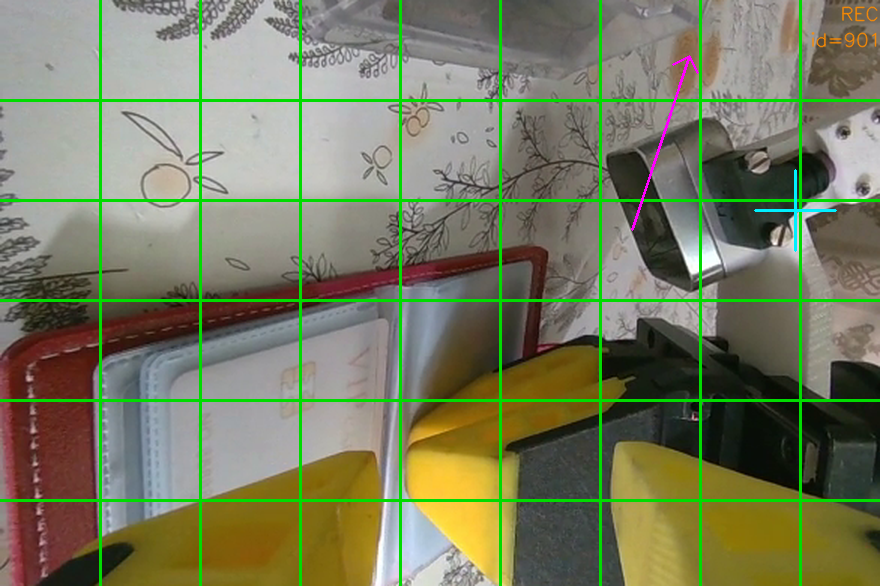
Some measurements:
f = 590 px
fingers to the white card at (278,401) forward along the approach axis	2.8 centimeters.
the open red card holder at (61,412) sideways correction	Left by 7.0 centimeters.
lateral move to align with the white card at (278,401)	Left by 4.5 centimeters.
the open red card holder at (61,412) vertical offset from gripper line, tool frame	Up by 1.0 centimeters.
